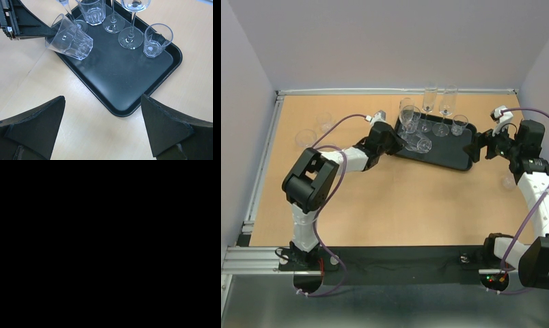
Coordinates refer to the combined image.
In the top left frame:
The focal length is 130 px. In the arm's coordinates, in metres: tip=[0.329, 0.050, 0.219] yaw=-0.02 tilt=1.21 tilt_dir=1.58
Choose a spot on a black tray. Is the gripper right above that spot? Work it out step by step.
Black tray: at (126, 76)
Going straight down, the gripper lands at: (111, 112)
Gap right in the image ≈ 0.041 m
Gap up in the image ≈ 0.096 m
Image right, in the arm's axes = (cos(yaw), sin(yaw)) = (cos(-0.02), sin(-0.02)) = (1.000, -0.020)
Image up, in the arm's axes = (-sin(yaw), cos(yaw)) = (0.020, 1.000)
Move = gap right * image right + gap up * image up = 0.041 * (1.000, -0.020) + 0.096 * (0.020, 1.000) = (0.043, 0.095) m
New position = tip + move = (0.329, 0.050) + (0.043, 0.095) = (0.372, 0.145) m
Length of the move = sqrt(0.043^2 + 0.095^2) = 0.104 m
Lined up (within 0.02 m)? 0.104 >= 0.02, so no
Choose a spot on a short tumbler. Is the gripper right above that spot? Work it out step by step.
Short tumbler: at (156, 40)
Going straight down, the gripper lands at: (111, 112)
Gap right in the image ≈ 0.125 m
Gap up in the image ≈ 0.186 m
Image right, in the arm's axes = (cos(yaw), sin(yaw)) = (cos(-0.02), sin(-0.02)) = (1.000, -0.020)
Image up, in the arm's axes = (-sin(yaw), cos(yaw)) = (0.020, 1.000)
Move = gap right * image right + gap up * image up = 0.125 * (1.000, -0.020) + 0.186 * (0.020, 1.000) = (0.129, 0.183) m
New position = tip + move = (0.329, 0.050) + (0.129, 0.183) = (0.458, 0.233) m
Length of the move = sqrt(0.129^2 + 0.183^2) = 0.224 m
Lined up (within 0.02 m)? 0.224 >= 0.02, so no
